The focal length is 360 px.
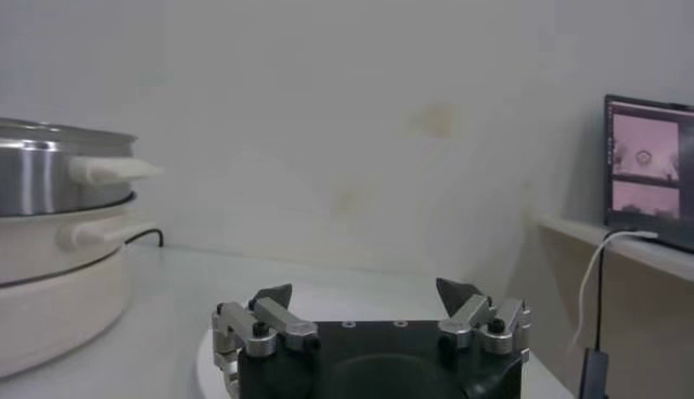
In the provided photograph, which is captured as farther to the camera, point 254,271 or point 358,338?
point 254,271

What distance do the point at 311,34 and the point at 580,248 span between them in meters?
0.72

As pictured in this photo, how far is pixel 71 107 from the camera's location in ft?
2.21

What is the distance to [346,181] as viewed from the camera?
2.337 feet

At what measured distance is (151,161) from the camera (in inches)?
26.99

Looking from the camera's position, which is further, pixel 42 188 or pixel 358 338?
pixel 42 188

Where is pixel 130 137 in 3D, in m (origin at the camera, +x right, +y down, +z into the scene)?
(-0.244, -0.077, 0.395)

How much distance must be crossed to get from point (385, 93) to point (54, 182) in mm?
541

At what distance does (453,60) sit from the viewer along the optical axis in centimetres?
69.3

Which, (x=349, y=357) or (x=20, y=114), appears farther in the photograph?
(x=20, y=114)

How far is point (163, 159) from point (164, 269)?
0.22 metres

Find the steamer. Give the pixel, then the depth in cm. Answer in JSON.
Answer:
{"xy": [54, 234], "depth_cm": 31.3}

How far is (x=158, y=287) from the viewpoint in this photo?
0.53m

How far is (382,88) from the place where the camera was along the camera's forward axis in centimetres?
69.0

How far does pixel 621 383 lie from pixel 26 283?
1093 mm

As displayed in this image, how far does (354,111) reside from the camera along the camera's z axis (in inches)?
27.26

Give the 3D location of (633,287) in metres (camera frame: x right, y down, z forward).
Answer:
(0.624, 0.179, 0.776)

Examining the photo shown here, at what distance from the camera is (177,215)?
70.0 cm
